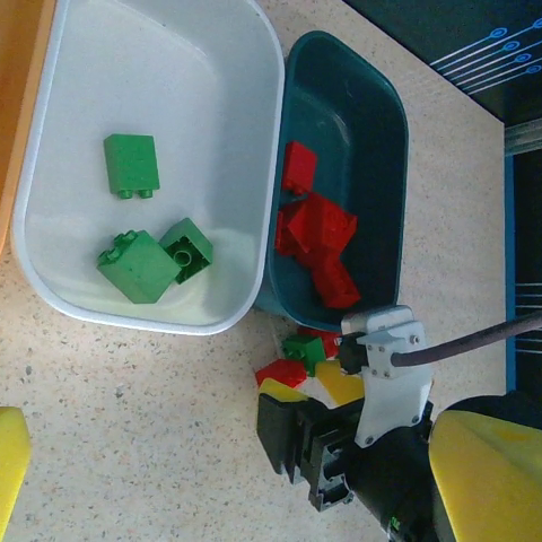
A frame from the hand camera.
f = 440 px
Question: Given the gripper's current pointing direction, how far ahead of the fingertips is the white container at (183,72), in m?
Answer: ~0.312 m

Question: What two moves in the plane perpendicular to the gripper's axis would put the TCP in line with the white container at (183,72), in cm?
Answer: 3.8 cm to the left / 5.5 cm up

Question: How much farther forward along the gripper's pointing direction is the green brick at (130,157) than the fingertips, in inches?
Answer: ~9.3 in

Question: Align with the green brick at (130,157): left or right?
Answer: Left

